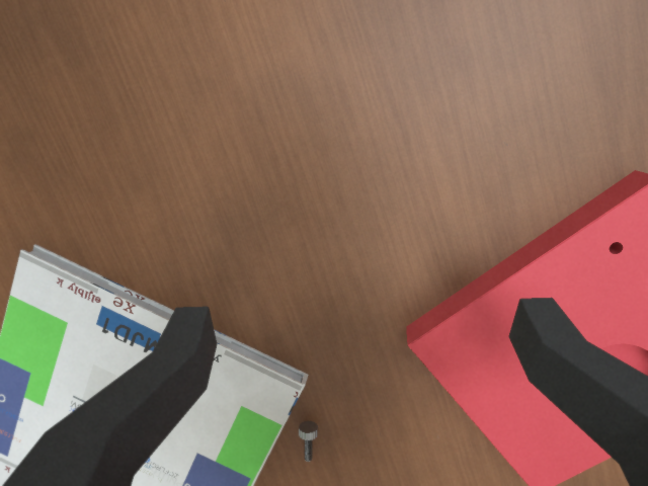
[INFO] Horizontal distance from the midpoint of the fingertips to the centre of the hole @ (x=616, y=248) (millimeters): 90
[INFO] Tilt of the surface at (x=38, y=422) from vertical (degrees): 90
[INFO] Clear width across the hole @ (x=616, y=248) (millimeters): 5
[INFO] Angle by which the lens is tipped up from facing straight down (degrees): 18
